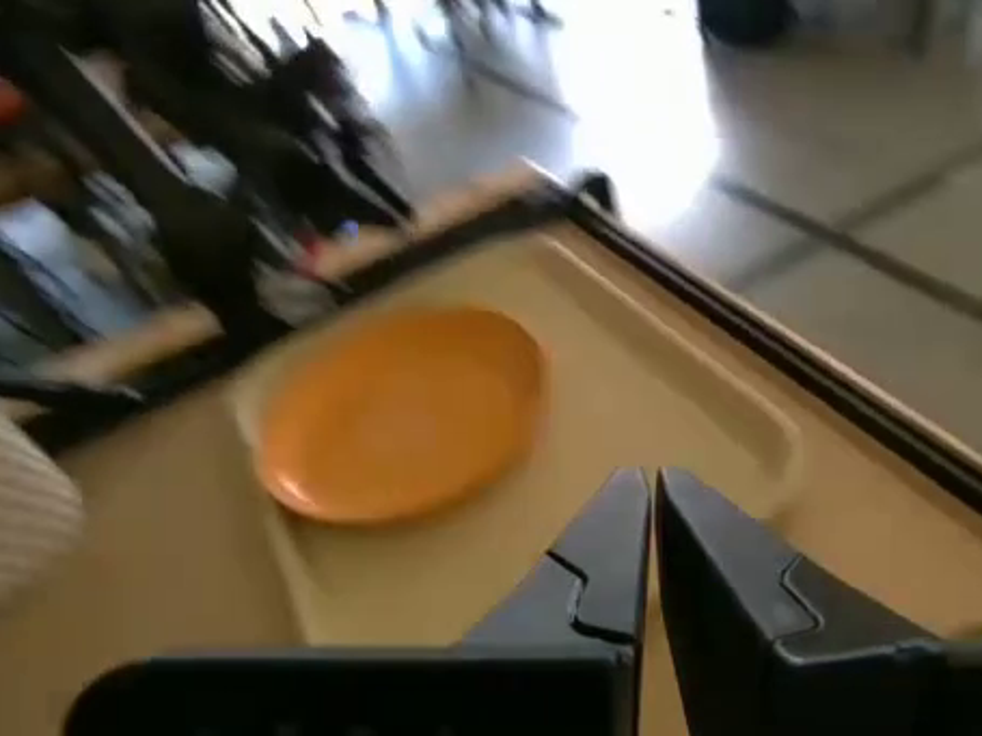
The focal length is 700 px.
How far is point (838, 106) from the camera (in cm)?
306.7
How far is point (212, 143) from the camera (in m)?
0.457
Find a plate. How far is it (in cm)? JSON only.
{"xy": [400, 419], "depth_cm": 59.6}
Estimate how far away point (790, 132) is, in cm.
297.2
